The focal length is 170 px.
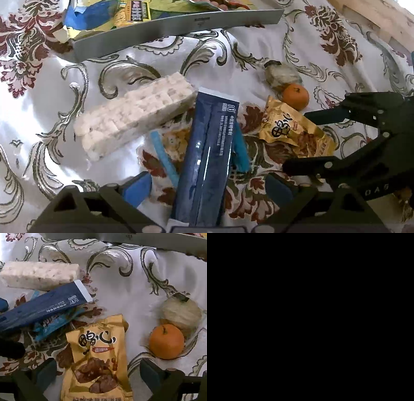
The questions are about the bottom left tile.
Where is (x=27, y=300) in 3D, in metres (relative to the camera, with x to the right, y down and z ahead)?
(-0.112, -0.025, 0.241)

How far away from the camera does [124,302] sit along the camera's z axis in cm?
23.2

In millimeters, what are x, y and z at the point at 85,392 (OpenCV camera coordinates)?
(-15, 66, 141)

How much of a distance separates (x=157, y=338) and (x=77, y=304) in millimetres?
96

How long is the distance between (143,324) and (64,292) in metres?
0.102

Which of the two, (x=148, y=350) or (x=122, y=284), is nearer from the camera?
(x=148, y=350)

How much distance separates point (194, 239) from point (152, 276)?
84 millimetres

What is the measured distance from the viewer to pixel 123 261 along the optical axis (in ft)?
0.753

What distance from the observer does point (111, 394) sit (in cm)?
13.8

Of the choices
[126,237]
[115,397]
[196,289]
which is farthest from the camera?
[126,237]

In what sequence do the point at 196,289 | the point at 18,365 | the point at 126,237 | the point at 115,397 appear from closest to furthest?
the point at 115,397, the point at 18,365, the point at 196,289, the point at 126,237

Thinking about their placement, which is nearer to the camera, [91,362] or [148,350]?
[91,362]

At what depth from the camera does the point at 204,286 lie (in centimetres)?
21.1

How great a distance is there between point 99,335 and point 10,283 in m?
0.176

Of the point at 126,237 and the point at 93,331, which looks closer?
the point at 93,331

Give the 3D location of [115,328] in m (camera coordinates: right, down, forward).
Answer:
(0.012, 0.011, 0.171)

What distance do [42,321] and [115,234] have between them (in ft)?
0.546

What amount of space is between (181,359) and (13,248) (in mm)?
347

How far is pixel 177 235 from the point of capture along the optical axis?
21.1cm

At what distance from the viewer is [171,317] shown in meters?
0.181

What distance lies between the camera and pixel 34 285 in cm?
24.3

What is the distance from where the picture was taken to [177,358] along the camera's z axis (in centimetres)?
16.4

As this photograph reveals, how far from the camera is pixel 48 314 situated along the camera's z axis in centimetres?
19.3
